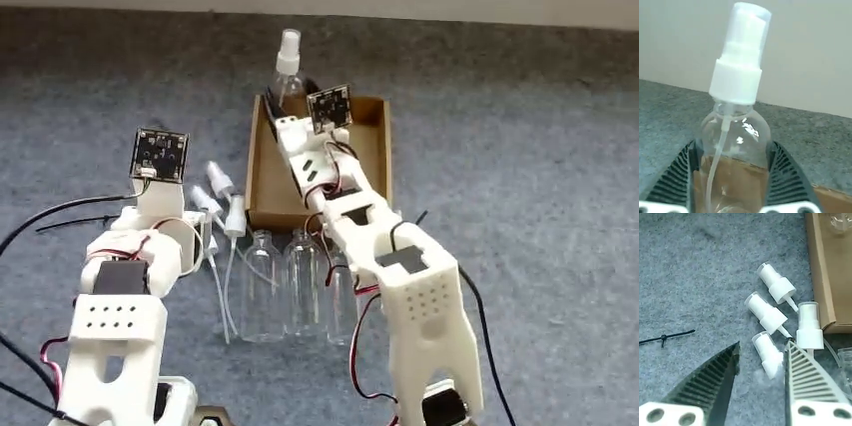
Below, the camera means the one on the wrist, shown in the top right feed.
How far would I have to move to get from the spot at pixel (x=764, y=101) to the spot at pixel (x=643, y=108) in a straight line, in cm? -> Approximately 18.1 cm
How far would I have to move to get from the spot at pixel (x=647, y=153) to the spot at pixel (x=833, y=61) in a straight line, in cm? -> Approximately 23.9 cm
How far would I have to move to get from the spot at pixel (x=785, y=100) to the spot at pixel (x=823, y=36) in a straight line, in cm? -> Approximately 9.8 cm
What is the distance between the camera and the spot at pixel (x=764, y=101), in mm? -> Approximately 307 mm
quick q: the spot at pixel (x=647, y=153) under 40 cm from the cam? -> Yes
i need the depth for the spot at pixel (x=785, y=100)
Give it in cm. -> Approximately 29.4 cm
